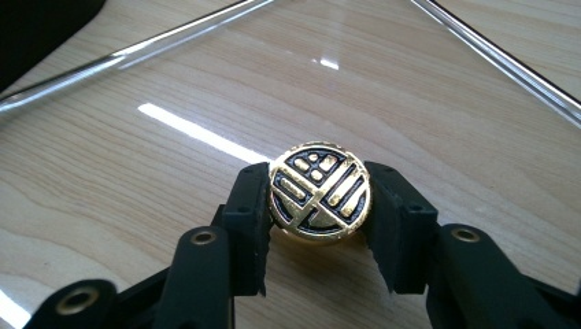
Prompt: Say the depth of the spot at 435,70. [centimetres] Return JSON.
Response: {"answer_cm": 15.0}

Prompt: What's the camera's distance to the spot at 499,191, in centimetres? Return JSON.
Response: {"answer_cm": 12.0}

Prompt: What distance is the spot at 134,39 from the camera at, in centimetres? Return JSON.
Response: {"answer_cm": 16.9}

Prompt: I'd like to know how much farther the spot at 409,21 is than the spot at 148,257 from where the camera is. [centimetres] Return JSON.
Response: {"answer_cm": 5.5}

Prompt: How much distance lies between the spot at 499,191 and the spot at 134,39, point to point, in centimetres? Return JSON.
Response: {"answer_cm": 19.8}

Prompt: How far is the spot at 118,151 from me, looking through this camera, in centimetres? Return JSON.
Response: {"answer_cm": 13.4}

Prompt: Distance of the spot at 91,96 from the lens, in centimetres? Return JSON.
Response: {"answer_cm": 15.0}

